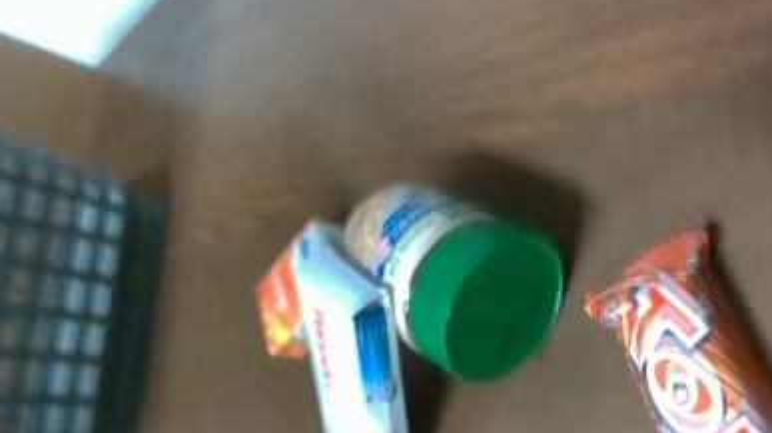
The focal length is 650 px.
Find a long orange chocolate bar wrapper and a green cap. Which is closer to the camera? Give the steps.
Long orange chocolate bar wrapper: at (717, 404), depth ≈ 20.5 cm
Green cap: at (485, 294), depth ≈ 25.1 cm
Comparison: 20.5 < 25.1
Closer to the camera: long orange chocolate bar wrapper
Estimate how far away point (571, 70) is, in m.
0.30
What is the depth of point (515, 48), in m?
0.33
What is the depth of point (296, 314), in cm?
38.1
